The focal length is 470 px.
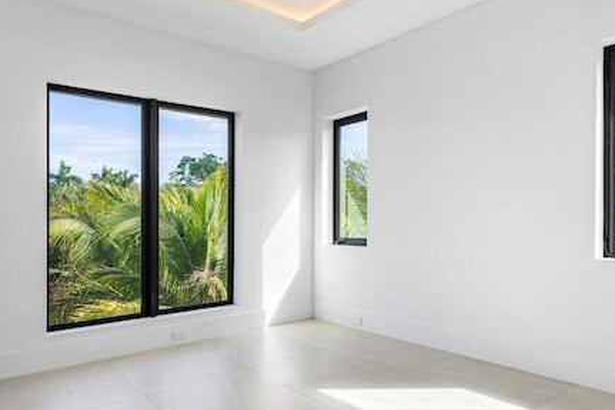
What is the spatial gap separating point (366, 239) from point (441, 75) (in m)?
1.87

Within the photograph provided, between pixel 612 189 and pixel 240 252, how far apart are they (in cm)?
347

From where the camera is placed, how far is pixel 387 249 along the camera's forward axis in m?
4.81

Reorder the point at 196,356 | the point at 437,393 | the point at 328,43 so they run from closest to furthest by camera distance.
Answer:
the point at 437,393 < the point at 196,356 < the point at 328,43

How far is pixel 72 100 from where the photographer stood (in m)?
4.20

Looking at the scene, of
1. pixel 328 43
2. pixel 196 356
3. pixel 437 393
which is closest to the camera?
pixel 437 393

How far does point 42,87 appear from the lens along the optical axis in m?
3.90

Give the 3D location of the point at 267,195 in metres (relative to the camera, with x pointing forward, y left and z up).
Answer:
(5.35, 0.45, 0.11)

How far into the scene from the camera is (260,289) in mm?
5232

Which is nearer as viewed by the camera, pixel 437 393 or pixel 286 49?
pixel 437 393

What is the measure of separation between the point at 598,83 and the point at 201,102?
3475 millimetres

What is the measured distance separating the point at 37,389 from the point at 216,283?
2.02 metres

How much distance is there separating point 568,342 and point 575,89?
1.83 m

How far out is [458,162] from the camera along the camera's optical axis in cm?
417

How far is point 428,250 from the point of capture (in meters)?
4.39

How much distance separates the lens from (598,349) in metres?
3.18

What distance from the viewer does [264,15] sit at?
14.2ft

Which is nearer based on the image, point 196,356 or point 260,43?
point 196,356

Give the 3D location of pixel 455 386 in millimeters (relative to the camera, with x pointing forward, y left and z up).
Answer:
(3293, -1065, -1301)

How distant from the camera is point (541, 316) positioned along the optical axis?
352 cm

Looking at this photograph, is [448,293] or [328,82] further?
[328,82]

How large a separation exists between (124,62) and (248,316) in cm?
278

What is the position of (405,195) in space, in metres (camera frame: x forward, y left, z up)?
(4.64, -0.97, 0.09)
